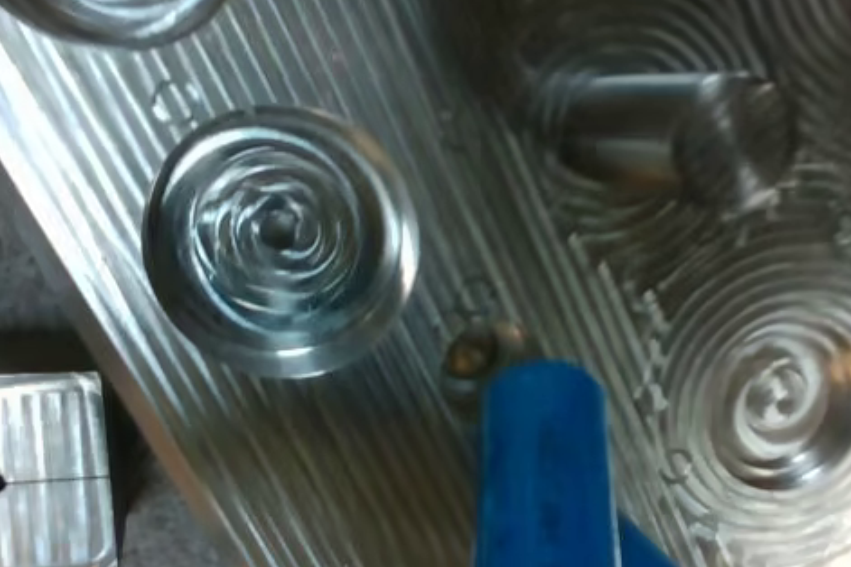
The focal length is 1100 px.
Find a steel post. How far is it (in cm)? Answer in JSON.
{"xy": [694, 134], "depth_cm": 13.4}
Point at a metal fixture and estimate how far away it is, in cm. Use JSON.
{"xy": [373, 506], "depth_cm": 18.2}
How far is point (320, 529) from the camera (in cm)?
18.1
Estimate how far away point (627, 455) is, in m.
0.192
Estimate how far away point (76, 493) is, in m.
0.198
